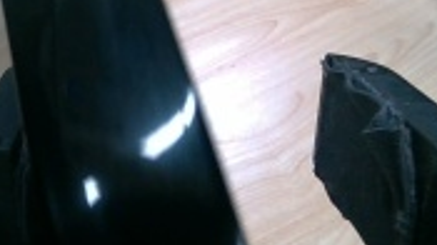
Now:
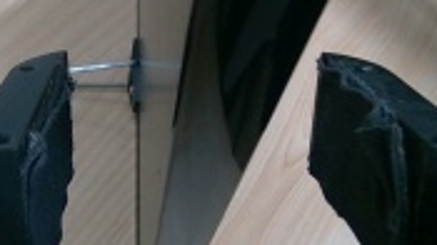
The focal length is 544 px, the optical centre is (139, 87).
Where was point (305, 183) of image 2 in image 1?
out of view
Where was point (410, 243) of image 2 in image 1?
on the gripper
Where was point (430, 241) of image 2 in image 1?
on the gripper
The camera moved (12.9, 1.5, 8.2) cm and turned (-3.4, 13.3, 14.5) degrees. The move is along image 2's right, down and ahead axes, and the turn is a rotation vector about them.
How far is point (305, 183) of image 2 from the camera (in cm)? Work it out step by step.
Same point in image 1: out of view, so can't triangulate
Estimated depth ≈ 36.4 cm
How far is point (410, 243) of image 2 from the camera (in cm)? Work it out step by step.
Same point in image 1: it moves with the camera, so can't triangulate
Estimated depth ≈ 7.8 cm
